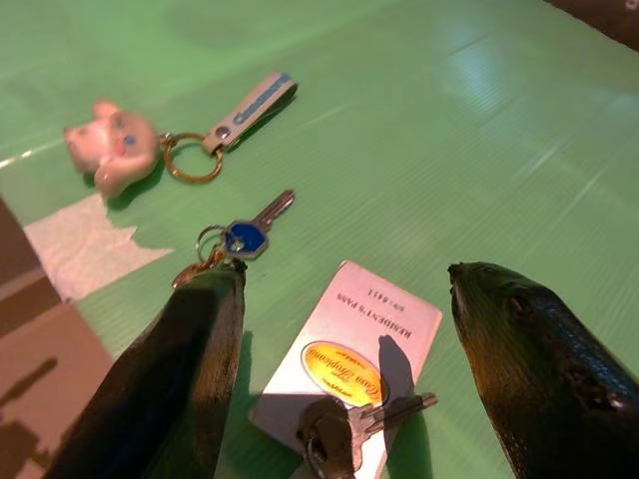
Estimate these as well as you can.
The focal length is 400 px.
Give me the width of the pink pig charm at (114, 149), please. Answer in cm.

3.8 cm.

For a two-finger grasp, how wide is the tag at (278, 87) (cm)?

1.5 cm.

